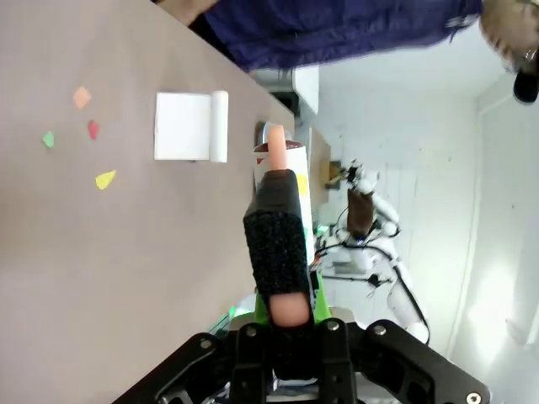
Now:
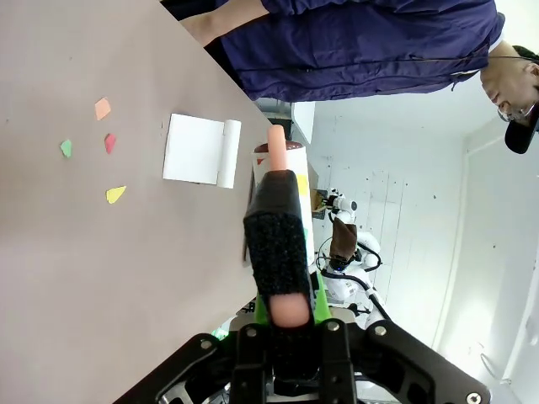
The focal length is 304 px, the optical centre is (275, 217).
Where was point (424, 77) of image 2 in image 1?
[418, 29]
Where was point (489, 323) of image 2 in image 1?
[512, 286]
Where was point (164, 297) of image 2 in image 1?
[169, 278]
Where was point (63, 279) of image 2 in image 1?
[59, 268]
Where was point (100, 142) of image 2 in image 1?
[84, 129]
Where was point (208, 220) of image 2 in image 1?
[210, 198]
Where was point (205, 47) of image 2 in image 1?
[189, 26]
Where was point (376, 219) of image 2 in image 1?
[392, 186]
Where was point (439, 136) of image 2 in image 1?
[449, 98]
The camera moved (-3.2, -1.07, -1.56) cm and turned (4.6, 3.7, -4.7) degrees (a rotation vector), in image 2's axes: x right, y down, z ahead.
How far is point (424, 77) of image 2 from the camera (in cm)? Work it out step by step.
Match in image 1: (418, 29)
Lens distortion: too large to triangulate
Estimated depth ~ 57.4 cm
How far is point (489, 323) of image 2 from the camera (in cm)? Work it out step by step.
Match in image 1: (512, 286)
Lens distortion: too large to triangulate
Estimated depth ~ 224.1 cm
